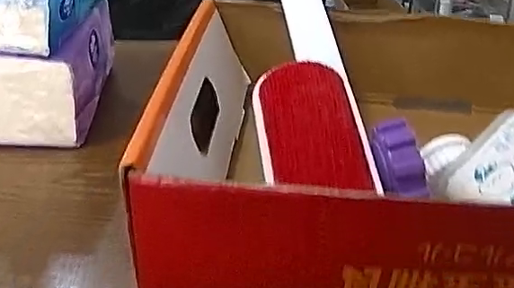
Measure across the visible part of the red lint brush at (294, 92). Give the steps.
Actual size ~ 5.3 cm
Edges: (253, 105), (347, 77)
Size in the image = sqrt((347 - 253)**2 + (105 - 77)**2) = 98 px
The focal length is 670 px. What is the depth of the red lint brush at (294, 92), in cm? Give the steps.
Depth = focal length * actual size / size in the image = 670 * 5.3 / 98 = 36.2 cm
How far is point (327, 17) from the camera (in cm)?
40.8
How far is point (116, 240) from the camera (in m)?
0.337
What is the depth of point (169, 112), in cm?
31.5
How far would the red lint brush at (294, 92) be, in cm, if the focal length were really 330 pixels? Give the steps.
Depth = focal length * actual size / size in the image = 330 * 5.3 / 98 = 17.8 cm
